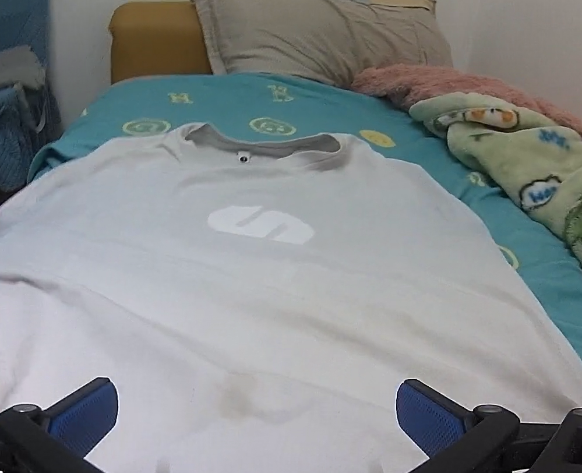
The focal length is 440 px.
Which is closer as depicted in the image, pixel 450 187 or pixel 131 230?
pixel 131 230

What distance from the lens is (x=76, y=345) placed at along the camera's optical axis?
25.5 centimetres

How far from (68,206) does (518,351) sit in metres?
0.426

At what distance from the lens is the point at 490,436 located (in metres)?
0.080

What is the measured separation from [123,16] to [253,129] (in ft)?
2.055

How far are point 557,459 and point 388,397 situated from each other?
18.3 cm

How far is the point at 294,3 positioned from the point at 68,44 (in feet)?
2.142

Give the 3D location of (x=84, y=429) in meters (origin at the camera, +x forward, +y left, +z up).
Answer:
(0.104, 0.058, -0.054)

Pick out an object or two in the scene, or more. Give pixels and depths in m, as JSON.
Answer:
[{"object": "teal bed sheet", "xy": [540, 245], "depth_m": 0.533}, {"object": "pink fleece", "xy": [475, 89], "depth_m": 0.797}, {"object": "grey pillow", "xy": [323, 30], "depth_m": 0.979}, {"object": "white T-shirt", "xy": [254, 304], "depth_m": 0.297}]

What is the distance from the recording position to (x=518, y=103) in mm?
775

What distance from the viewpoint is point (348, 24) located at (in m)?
0.995

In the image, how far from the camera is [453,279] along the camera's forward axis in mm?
371

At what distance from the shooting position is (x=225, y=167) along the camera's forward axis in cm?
47.1

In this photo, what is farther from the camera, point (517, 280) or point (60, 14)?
point (60, 14)

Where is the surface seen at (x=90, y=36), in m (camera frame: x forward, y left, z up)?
(1.056, 0.558, 0.590)

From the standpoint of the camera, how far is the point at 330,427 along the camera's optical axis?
22.1 cm

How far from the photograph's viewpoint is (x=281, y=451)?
205 millimetres

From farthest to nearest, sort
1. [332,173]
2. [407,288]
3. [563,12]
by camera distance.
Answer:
[563,12] > [332,173] > [407,288]
